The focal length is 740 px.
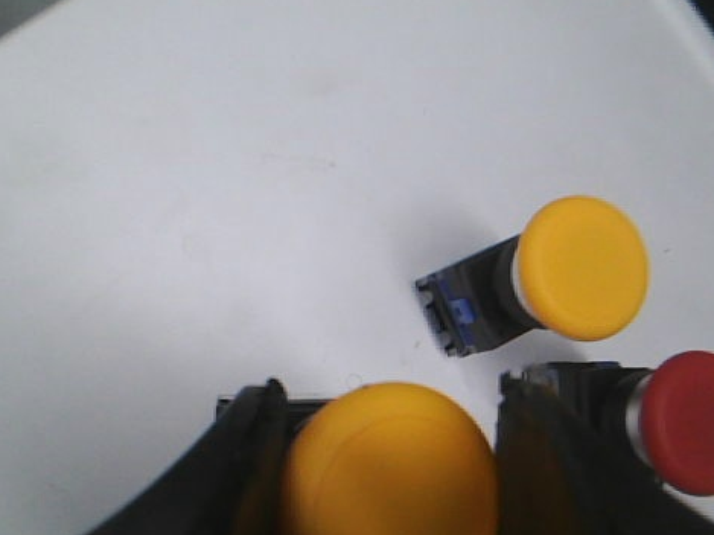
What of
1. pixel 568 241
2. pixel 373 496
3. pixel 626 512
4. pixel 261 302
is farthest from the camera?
pixel 261 302

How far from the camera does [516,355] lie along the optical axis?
0.877ft

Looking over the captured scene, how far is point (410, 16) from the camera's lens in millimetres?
276

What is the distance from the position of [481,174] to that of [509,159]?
0.01m

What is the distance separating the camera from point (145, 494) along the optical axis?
0.286 feet

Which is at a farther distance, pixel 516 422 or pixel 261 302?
pixel 261 302

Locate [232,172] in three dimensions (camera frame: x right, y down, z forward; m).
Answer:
(-0.041, -0.031, 0.248)

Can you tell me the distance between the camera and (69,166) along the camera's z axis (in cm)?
23.4

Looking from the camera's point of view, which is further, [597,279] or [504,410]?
[597,279]

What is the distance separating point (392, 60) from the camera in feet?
0.89

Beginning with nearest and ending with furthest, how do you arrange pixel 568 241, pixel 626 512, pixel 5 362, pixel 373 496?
1. pixel 626 512
2. pixel 373 496
3. pixel 568 241
4. pixel 5 362

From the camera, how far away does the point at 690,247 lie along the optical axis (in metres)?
0.29

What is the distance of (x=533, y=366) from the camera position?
26.2 centimetres

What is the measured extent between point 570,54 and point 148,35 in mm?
159

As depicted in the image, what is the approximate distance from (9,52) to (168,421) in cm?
12.2

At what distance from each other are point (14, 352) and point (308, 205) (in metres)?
0.10

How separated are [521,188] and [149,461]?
16.0cm

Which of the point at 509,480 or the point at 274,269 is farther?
the point at 274,269

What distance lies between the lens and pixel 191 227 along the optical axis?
0.24 meters

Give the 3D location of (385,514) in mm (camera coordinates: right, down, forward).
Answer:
(4, 36, 110)

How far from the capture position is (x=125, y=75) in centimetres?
24.3

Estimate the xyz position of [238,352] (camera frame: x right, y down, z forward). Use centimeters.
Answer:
(-3.8, 2.7, 24.0)

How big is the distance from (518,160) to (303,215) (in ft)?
0.28
